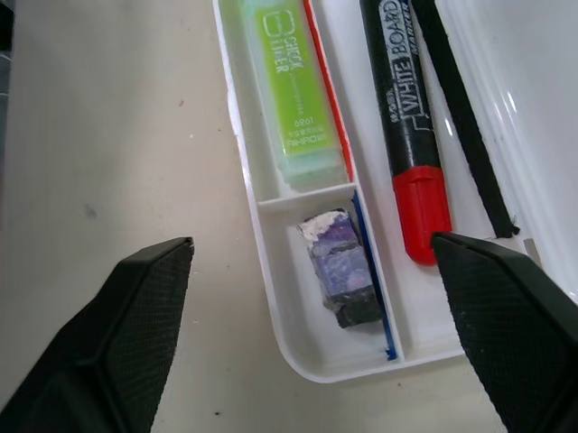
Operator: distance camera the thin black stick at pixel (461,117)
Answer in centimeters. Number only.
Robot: 14.5
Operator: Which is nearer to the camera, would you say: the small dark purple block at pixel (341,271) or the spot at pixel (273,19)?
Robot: small dark purple block at pixel (341,271)
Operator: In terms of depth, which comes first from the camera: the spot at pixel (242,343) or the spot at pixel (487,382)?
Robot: spot at pixel (487,382)
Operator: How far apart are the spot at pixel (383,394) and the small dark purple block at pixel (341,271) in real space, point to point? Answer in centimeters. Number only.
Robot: 5.4
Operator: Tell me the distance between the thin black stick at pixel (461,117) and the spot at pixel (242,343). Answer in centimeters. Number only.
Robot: 12.8
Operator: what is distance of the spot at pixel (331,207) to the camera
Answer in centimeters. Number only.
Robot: 14.6
